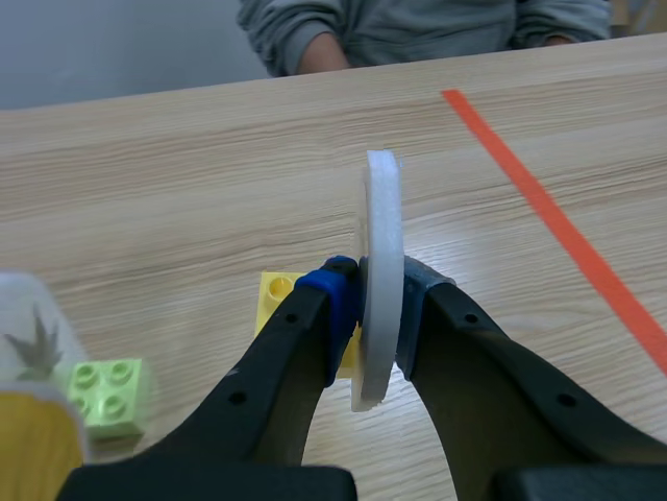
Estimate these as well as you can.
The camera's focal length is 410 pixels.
how far between the green brick at pixel <107, 389> and the table at pixel <157, 168>
Answer:
7.6 in
Say the depth of the table at pixel <157, 168>.
Answer:
Roughly 12.8 in from the viewpoint.
How far does the green brick at pixel <107, 389> lie from the point of view of this shot?
Answer:
That's 7.6 in.
Is the spot at pixel <113, 312> farther from the camera than the disc at pixel <377, 262>, or is it the other way around?
Answer:
I think the spot at pixel <113, 312>.
